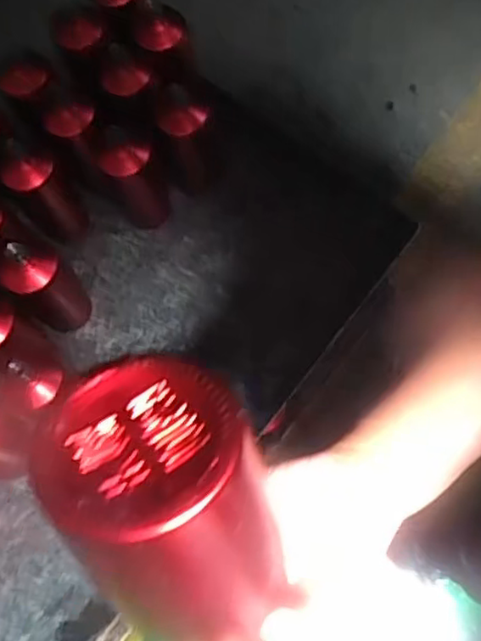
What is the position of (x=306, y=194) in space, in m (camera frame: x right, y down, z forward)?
(0.106, -0.197, 1.031)

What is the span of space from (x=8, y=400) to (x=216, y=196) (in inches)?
16.82

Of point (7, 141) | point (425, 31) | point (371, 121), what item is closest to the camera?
point (7, 141)

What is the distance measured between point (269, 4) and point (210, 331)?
1.01 metres

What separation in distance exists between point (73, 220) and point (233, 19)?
0.93 m

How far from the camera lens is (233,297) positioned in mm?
1013

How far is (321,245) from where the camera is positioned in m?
1.03

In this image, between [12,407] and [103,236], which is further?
[103,236]

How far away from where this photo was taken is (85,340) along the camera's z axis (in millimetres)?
995

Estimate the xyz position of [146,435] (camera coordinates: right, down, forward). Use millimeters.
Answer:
(-33, 41, 229)

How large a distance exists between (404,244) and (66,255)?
0.53m

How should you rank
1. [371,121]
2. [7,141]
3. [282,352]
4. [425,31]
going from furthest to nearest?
[425,31] > [371,121] > [282,352] > [7,141]

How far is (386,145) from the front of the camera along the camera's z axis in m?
1.45

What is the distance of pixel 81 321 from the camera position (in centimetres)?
99.0

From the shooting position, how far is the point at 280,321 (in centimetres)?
101.3

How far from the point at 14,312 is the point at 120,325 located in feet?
0.48

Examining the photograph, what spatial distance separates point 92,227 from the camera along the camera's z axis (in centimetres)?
102.8

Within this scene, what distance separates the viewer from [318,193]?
1.03 meters

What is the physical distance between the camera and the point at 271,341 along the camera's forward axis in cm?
100.4

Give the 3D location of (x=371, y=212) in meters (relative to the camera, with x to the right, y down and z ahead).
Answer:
(0.208, -0.169, 1.020)

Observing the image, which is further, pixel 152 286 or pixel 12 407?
pixel 152 286

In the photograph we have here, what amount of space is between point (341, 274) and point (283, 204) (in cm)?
14.3

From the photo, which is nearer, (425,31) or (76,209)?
(76,209)
